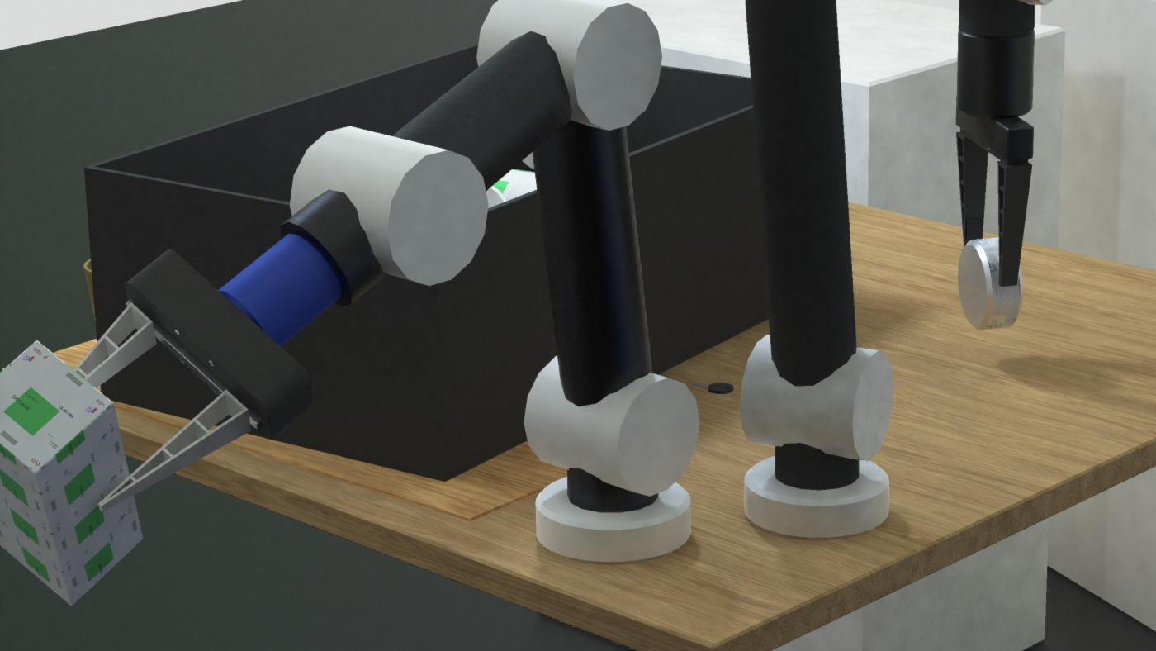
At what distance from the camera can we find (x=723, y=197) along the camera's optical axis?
273.7cm

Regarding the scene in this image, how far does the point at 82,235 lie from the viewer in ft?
19.806

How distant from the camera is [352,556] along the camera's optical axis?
14.278ft

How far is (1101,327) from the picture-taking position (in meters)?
2.808

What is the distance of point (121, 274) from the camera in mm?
2600

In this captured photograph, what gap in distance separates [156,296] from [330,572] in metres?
2.375

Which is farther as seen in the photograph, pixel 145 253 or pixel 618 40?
pixel 145 253

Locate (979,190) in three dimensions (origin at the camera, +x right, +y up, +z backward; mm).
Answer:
(377, 127, -2705)

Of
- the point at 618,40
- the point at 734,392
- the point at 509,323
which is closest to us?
the point at 618,40

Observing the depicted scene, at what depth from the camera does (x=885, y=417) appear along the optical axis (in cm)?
233.6

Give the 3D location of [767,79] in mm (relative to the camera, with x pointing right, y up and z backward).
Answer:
(143, 185, -2177)

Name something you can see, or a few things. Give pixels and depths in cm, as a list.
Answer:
- key (716, 387): 265.3 cm
- can (986, 288): 264.8 cm

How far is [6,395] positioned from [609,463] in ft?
1.866

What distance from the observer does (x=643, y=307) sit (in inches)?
88.48

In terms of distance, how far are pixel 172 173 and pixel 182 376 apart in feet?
0.685

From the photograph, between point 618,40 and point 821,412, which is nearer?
point 618,40

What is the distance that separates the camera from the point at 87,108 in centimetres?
709.9

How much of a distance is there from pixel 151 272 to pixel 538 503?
1.529 ft
